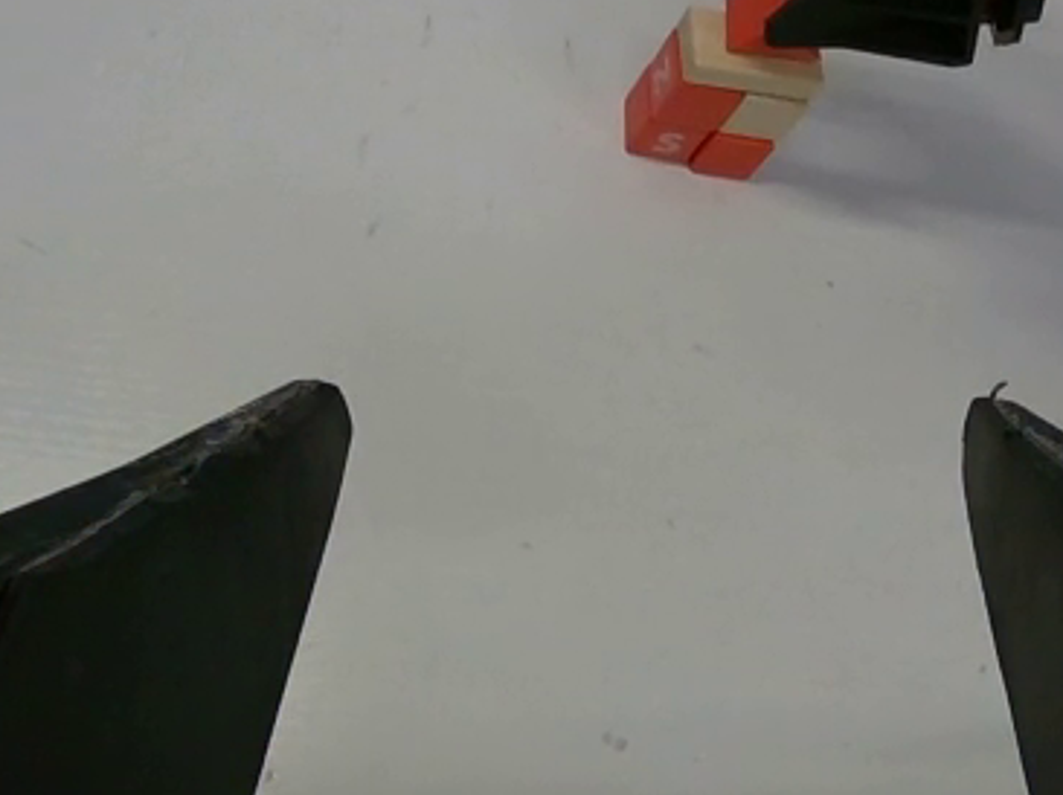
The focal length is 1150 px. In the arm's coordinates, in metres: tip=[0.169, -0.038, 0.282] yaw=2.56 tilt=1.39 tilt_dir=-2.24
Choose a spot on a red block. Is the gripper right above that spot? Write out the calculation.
Red block: pixel (672, 117)
Where the gripper would land: (327, 693)
Offset right in the picture ≈ 0.099 m
Offset up in the picture ≈ 0.235 m
Picture right, in the arm's axes = (cos(yaw), sin(yaw)) = (cos(2.56), sin(2.56)) = (-0.836, 0.549)
Picture up, in the arm's axes = (-sin(yaw), cos(yaw)) = (-0.549, -0.836)
Move = offset right · picture right + offset up · picture up = 0.099 · (-0.836, 0.549) + 0.235 · (-0.549, -0.836) = (-0.212, -0.142) m
Target = tip + move = (0.169, -0.038) + (-0.212, -0.142) = (-0.043, -0.180) m
Distance to move = √((-0.212)² + (-0.142)²) = 0.255 m
Lined up (within 0.02 m)? 0.255 ≥ 0.02, so no
